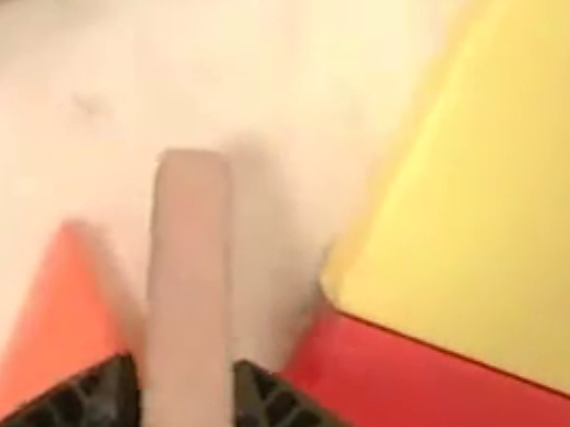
The range from the camera to the yellow triangle at (553,191) is 13.6 centimetres.
The range from the camera to pixel (97,160) is 12.7 centimetres.
The distance of the yellow triangle at (553,191) from pixel (516,239) is about 0.8 centimetres.
The photo places pixel (180,206) at a depth of 11.9 centimetres.
The camera is separated from pixel (150,60) by 12.5 centimetres.
The estimated depth of pixel (323,1) from the camera is 12.7 centimetres.
The distance from the camera to pixel (516,239) comes out to 13.7 centimetres.
